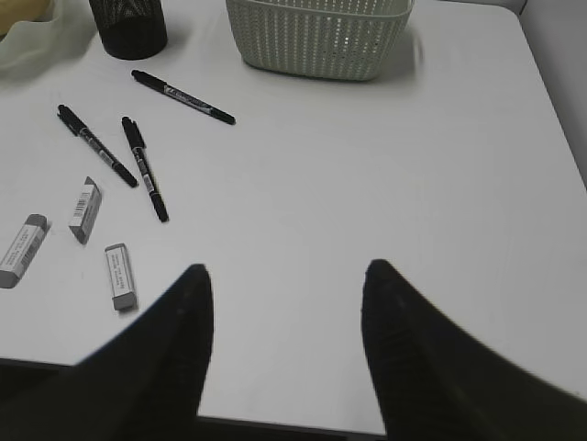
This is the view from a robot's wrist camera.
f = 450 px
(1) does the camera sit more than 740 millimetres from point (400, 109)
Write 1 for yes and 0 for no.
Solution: 0
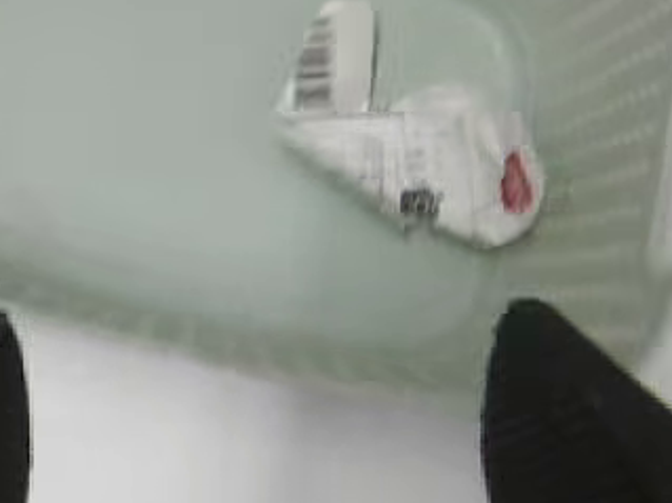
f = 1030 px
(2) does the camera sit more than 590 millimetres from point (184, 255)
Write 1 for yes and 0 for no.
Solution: 0
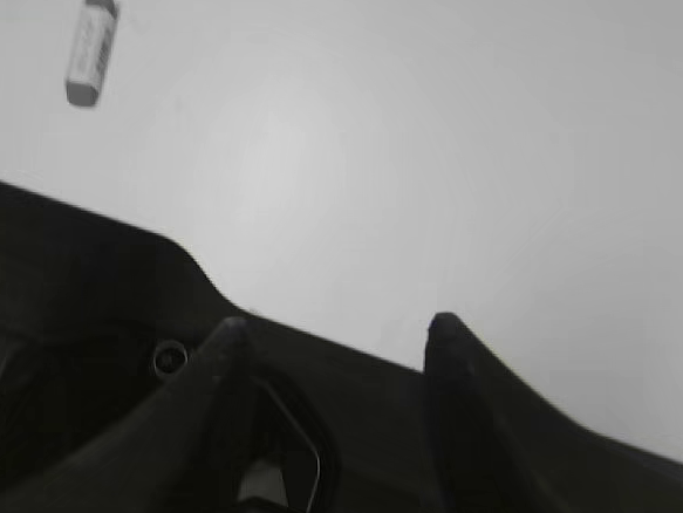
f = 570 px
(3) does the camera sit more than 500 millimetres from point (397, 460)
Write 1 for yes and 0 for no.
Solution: 1
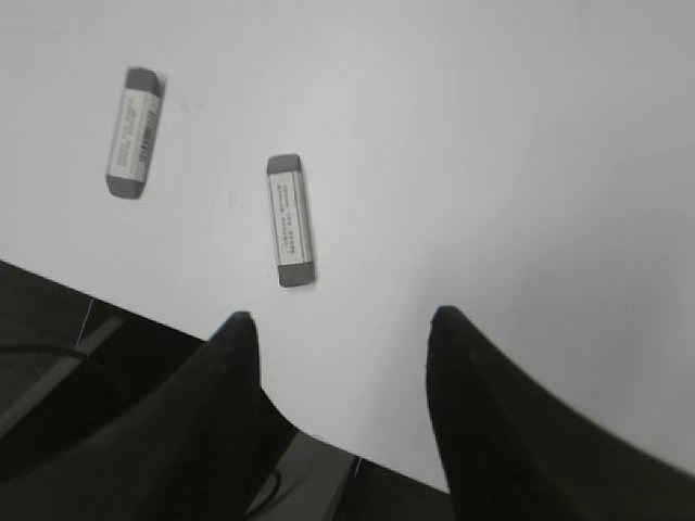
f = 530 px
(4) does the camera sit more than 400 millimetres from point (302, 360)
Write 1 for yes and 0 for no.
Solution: 0
